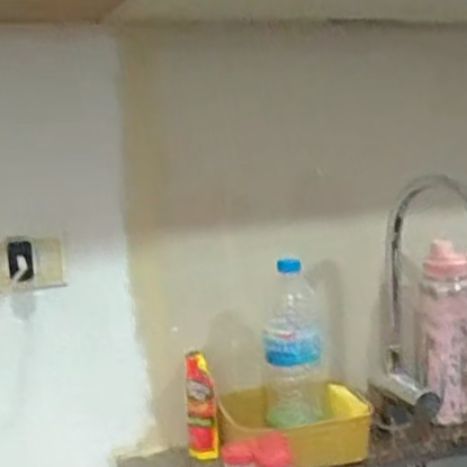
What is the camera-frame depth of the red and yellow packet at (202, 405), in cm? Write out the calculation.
Opposite edges: (198, 350), (205, 461)
Real size across the line of sight ~ 15.5 cm
Size in pixels = sqrt((205 - 198)**2 + (461 - 350)**2) = 111 px
Focal length ~ 790 px
Distance from the camera = focal length * real size / size in pixels = 790 * 15.5 / 111 = 110.3 cm
